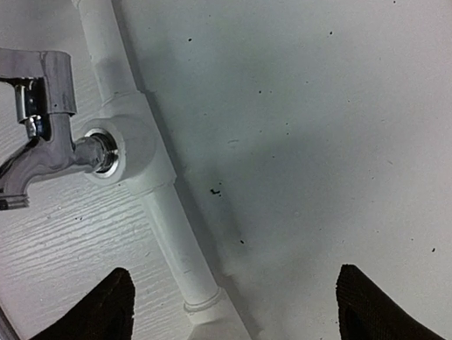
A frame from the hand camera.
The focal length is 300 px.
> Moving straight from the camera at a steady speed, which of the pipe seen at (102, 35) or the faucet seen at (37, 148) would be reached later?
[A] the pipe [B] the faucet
[A] the pipe
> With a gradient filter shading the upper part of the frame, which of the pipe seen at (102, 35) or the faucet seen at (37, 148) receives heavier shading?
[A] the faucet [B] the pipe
[B] the pipe
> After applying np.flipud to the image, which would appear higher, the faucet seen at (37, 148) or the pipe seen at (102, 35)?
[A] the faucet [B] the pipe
[A] the faucet
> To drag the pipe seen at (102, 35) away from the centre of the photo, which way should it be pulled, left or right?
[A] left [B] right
[A] left
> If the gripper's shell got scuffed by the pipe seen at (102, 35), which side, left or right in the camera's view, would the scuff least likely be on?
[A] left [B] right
[B] right
